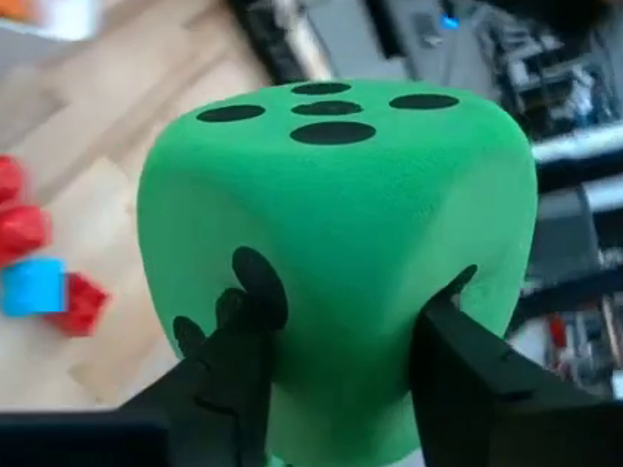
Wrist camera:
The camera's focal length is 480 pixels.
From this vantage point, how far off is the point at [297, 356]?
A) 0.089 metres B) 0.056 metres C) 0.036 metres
A
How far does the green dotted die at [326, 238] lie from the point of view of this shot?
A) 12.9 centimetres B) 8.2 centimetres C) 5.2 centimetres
B
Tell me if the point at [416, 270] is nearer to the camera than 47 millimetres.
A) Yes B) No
B
